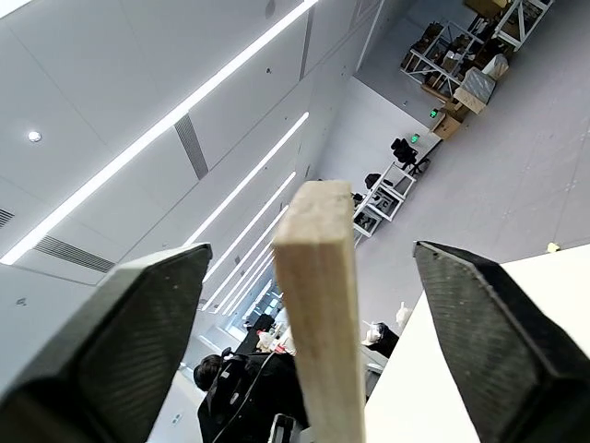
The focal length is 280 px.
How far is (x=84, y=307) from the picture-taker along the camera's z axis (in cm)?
5.2

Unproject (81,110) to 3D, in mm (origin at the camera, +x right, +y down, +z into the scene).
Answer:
(-1169, -670, 1477)

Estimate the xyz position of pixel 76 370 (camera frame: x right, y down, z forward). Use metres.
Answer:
(-0.034, 0.020, 0.042)

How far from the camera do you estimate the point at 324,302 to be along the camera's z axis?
0.066m

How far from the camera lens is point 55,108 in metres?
1.370

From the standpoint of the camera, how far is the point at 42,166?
1.459 metres

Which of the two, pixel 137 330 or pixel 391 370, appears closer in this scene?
pixel 137 330

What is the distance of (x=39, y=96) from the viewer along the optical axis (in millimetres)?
1280

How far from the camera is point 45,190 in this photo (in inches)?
60.55

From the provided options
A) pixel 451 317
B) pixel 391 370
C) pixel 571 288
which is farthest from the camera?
pixel 391 370

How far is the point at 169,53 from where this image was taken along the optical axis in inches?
68.07

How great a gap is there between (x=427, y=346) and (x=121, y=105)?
6.471ft

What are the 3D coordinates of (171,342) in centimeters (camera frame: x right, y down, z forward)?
(-3.2, 2.6, 6.8)

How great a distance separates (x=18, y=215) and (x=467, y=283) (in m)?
2.103

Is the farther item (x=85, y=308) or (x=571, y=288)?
(x=571, y=288)

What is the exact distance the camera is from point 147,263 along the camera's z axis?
61 mm

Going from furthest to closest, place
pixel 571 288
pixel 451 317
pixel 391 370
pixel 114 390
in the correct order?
pixel 391 370, pixel 571 288, pixel 451 317, pixel 114 390

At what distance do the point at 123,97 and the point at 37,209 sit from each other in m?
0.794

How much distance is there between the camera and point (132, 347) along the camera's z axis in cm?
5.3

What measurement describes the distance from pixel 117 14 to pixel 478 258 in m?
1.962

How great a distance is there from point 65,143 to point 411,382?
1.927 m

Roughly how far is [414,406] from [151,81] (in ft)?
6.865

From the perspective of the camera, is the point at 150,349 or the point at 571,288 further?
the point at 571,288
